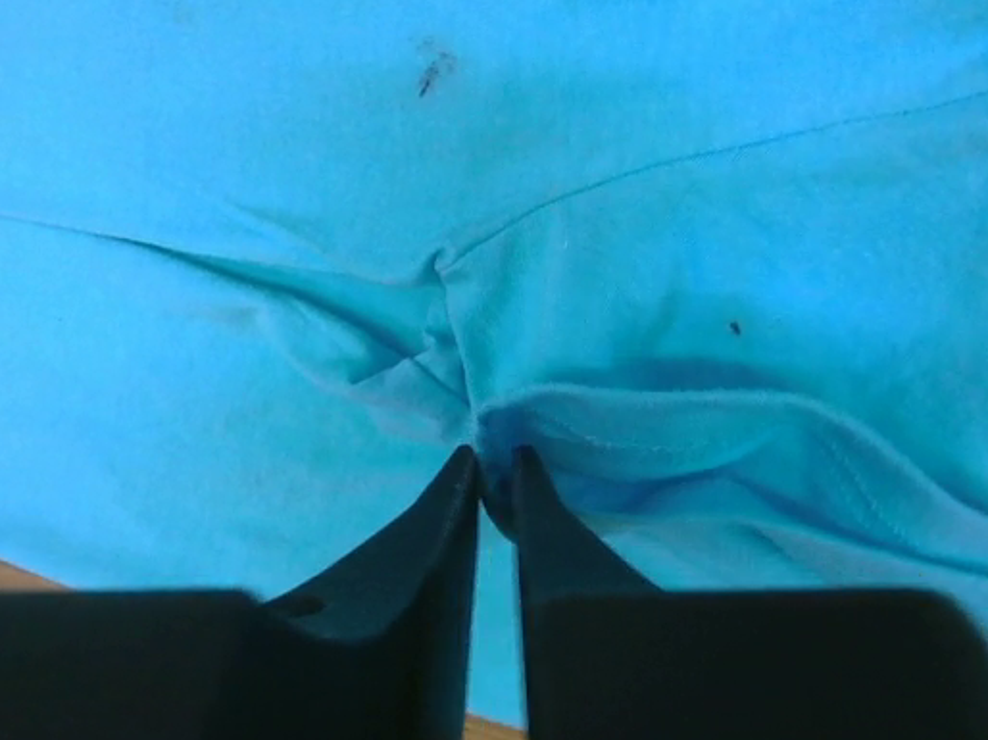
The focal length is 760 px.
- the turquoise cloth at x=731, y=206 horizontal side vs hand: right
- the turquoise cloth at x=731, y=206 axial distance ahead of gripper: 42 millimeters
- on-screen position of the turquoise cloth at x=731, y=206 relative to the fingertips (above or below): above
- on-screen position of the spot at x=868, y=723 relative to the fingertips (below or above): below
